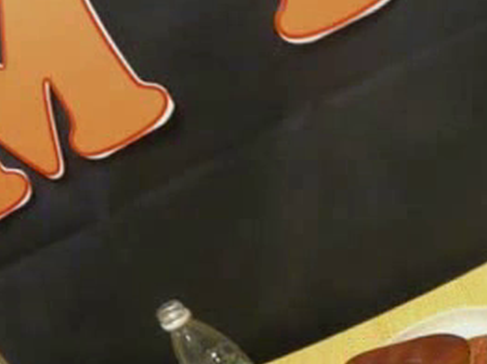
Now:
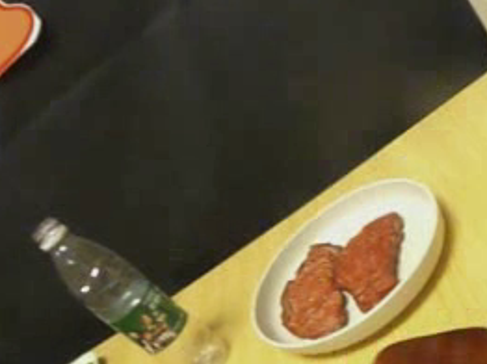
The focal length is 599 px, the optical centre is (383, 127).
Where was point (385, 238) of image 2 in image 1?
[482, 355]
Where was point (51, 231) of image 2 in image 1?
[173, 313]
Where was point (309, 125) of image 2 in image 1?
[411, 235]
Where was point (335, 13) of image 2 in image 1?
[454, 139]
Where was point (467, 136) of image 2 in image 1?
out of view
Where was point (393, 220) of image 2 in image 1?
out of view
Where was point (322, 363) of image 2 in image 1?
out of view
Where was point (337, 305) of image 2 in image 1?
out of view
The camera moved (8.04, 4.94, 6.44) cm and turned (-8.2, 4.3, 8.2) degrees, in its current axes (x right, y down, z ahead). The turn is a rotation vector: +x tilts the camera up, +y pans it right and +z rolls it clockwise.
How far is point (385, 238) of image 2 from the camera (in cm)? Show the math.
Match in image 1: (482, 355)
Lens distortion: too large to triangulate
Depth ≈ 50.4 cm
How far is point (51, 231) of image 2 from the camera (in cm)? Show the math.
Match in image 1: (173, 313)
Lens distortion: too large to triangulate
Depth ≈ 46.4 cm
